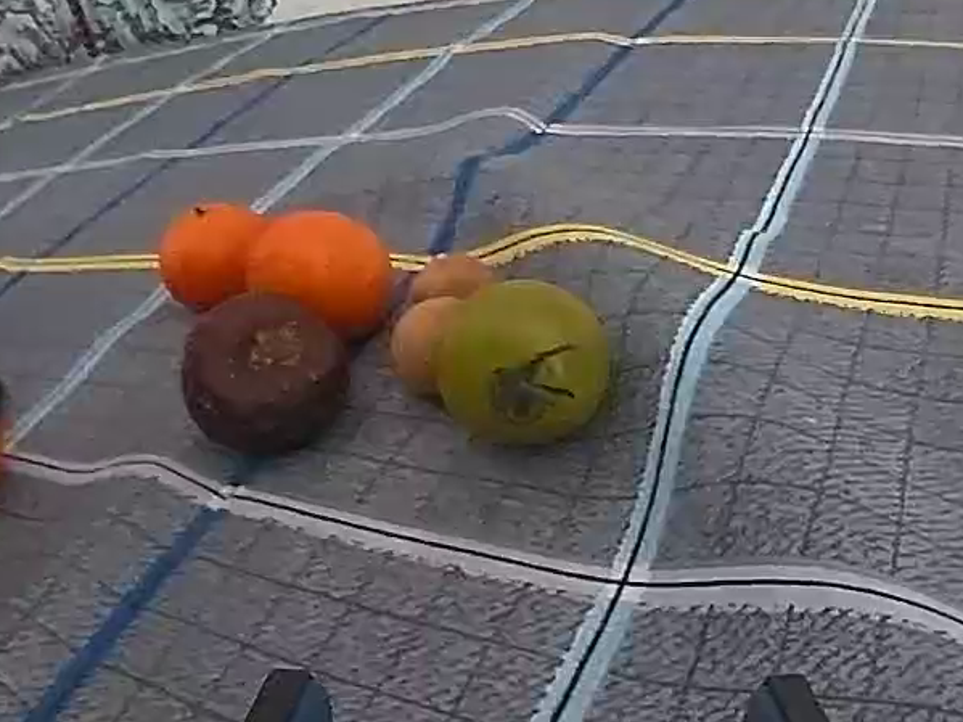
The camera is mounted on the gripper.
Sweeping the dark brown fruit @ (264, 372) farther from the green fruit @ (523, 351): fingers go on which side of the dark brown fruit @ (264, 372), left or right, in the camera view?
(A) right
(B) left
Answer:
(A) right
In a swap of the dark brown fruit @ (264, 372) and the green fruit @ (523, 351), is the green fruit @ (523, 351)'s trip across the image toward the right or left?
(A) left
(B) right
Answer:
(A) left
